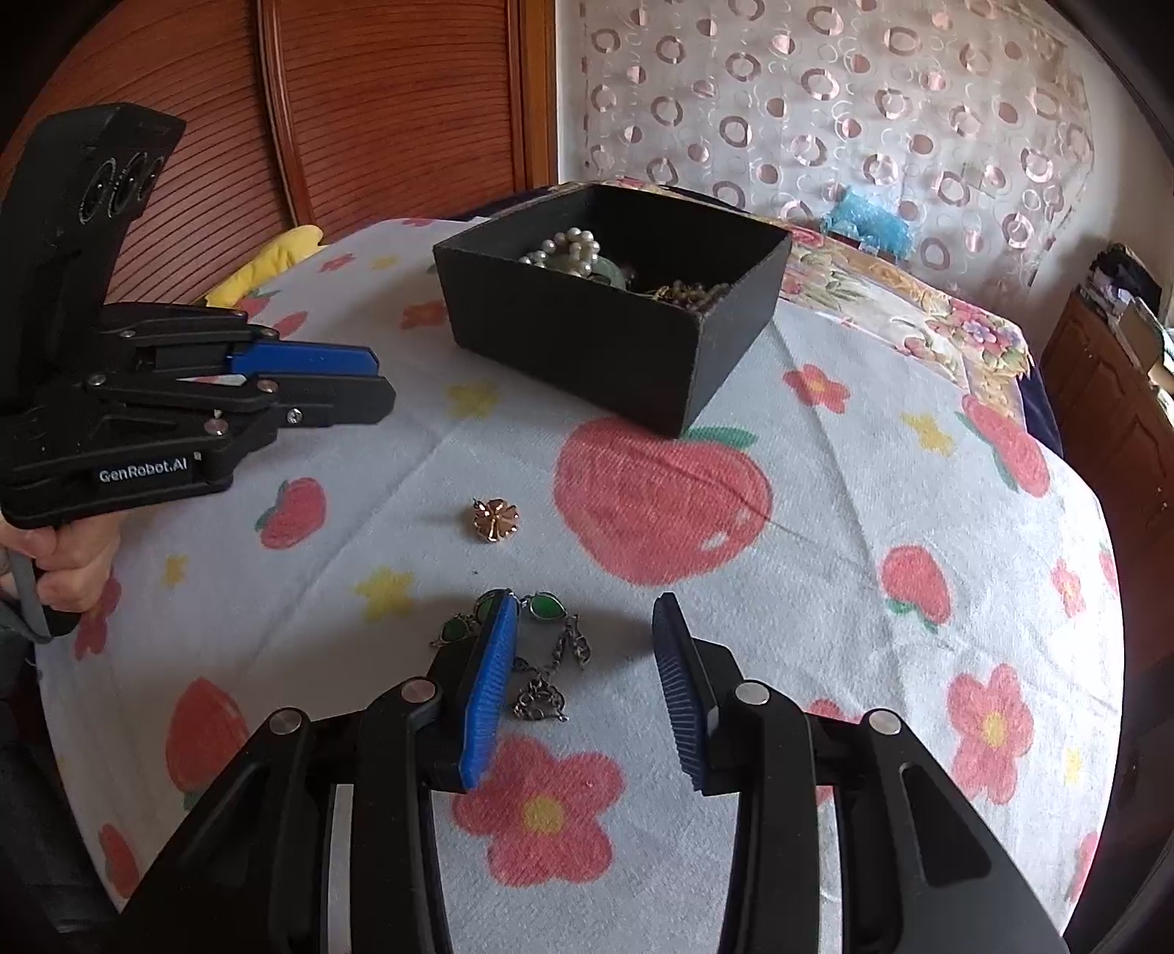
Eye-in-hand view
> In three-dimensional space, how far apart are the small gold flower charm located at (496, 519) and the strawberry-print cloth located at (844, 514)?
12.7 centimeters
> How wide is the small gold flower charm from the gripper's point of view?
1.6 centimeters
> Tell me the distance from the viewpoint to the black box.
15.4 centimeters
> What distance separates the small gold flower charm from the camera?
14.6 centimeters
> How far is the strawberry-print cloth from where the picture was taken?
15.0 centimeters
